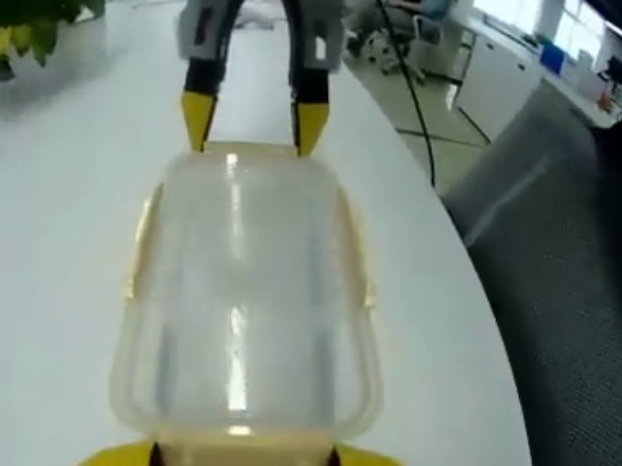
Question: Looking at this photo, what's the depth of the yellow end latch @ (243,456)? Reply in plain English.
Answer: Its depth is about 10 cm.

Question: Looking at this photo, what's the depth of the spot at pixel (18,301)? Reply in plain English.
Answer: Its depth is about 20 cm.

Question: Looking at this photo, what's the depth of the spot at pixel (92,201)? Reply in plain English.
Answer: Its depth is about 28 cm.

Question: Looking at this photo, what's the depth of the spot at pixel (230,406)? Reply in plain English.
Answer: Its depth is about 14 cm.

Question: Looking at this photo, what's the depth of the spot at pixel (150,169)? Reply in plain English.
Answer: Its depth is about 32 cm.

